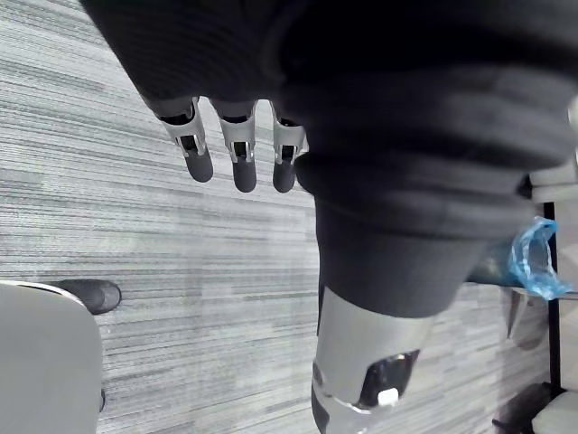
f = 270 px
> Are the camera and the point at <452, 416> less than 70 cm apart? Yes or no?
no
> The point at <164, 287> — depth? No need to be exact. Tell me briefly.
About 56 cm from the camera.
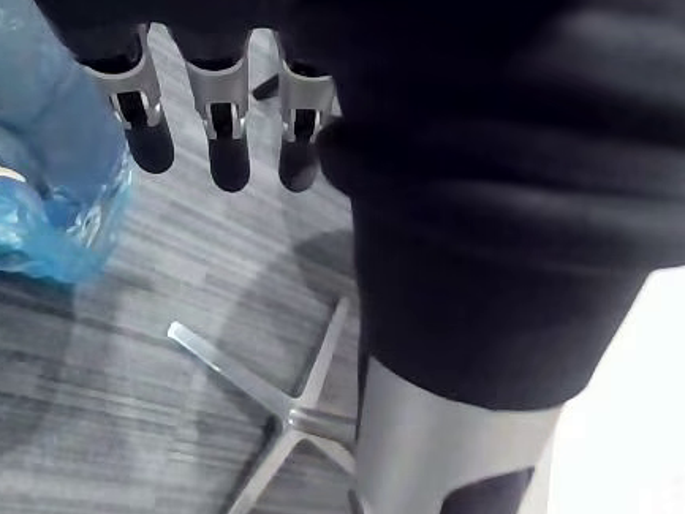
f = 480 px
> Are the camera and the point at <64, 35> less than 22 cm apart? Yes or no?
yes
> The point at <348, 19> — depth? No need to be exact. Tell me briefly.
About 5 cm from the camera.
